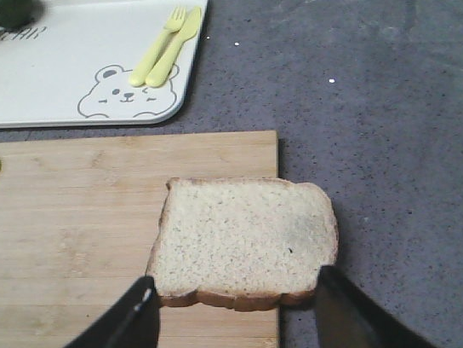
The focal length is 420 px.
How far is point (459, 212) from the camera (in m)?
0.342
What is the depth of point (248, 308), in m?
0.293
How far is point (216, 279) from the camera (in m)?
0.296
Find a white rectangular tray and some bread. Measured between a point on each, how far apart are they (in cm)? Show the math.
White rectangular tray: at (54, 72), depth ≈ 53.3 cm
Bread: at (243, 244), depth ≈ 31.1 cm
Gap across the image ≈ 30.0 cm
Depth gap = 53.3 - 31.1 = 22.2 cm
Total distance = √(gap across the image² + depth gap²) = √(30.0² + 22.2²) = 37.3 cm
